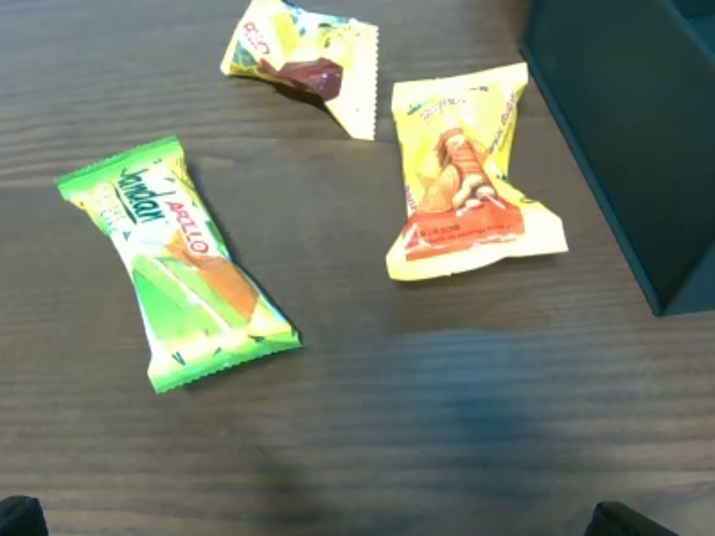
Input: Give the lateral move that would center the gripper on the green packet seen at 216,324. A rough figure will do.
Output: Best guess: 0.03 m to the left.
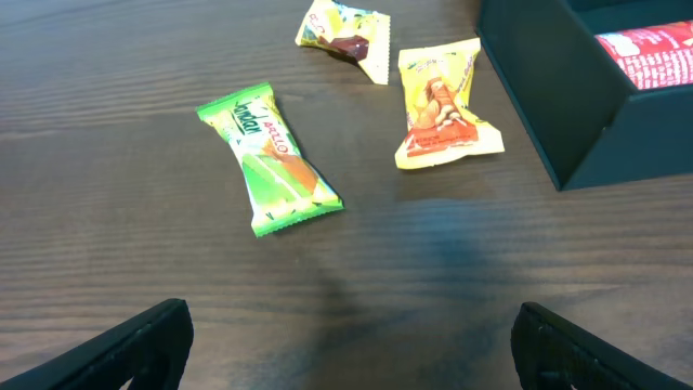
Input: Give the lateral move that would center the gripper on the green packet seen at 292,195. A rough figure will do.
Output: Best guess: 0.03 m to the left.
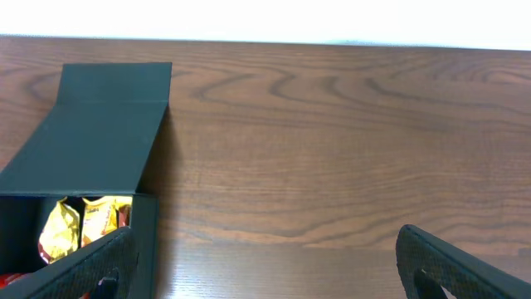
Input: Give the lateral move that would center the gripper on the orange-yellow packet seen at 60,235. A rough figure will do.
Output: Best guess: 0.29 m to the left.
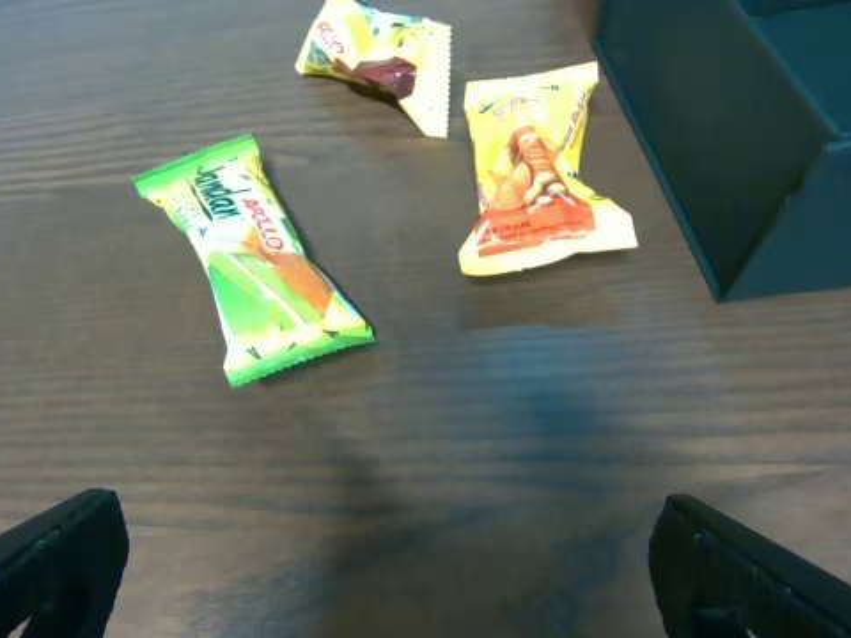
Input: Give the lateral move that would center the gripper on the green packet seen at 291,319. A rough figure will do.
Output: Best guess: 0.03 m to the left.
